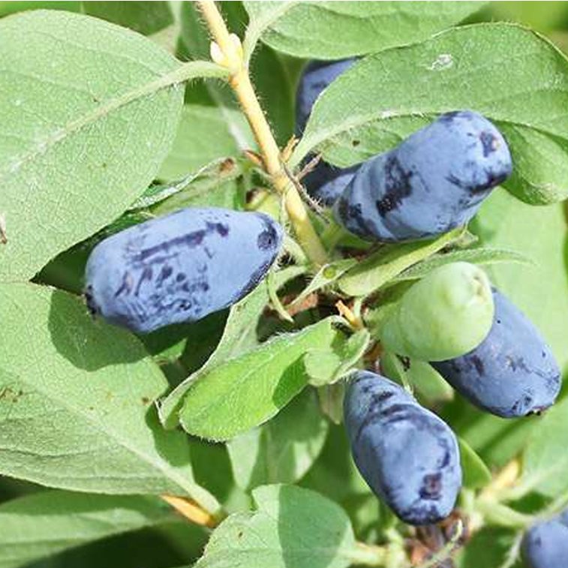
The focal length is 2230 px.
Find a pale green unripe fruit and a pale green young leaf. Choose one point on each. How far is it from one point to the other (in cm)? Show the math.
Pale green unripe fruit: at (442, 314), depth ≈ 18.8 cm
Pale green young leaf: at (481, 85), depth ≈ 20.3 cm
Offset across the image ≈ 2.3 cm
Depth offset = 20.3 - 18.8 = 1.5 cm
Distance = √(offset across the image² + depth offset²) = √(2.3² + 1.5²) = 2.7 cm
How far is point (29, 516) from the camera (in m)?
0.226
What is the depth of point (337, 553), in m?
0.210
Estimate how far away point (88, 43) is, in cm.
20.0
